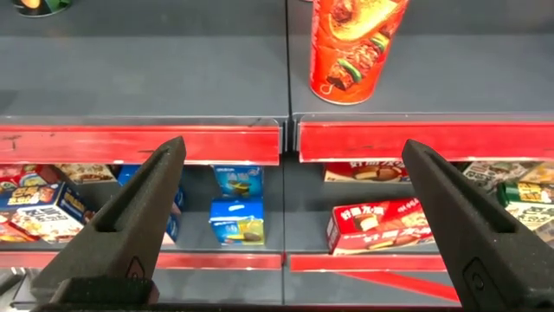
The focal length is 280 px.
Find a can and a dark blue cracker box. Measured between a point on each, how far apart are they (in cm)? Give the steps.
Can: at (355, 24), depth ≈ 20.0 cm
Dark blue cracker box: at (235, 213), depth ≈ 47.3 cm
Gap across the image ≈ 22.6 cm
Depth gap = 47.3 - 20.0 = 27.3 cm
Distance = √(gap across the image² + depth gap²) = √(22.6² + 27.3²) = 35.4 cm
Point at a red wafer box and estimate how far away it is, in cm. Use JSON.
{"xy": [370, 226], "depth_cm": 47.3}
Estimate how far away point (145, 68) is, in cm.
30.8
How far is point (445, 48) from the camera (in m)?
0.311
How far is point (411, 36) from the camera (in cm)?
32.6
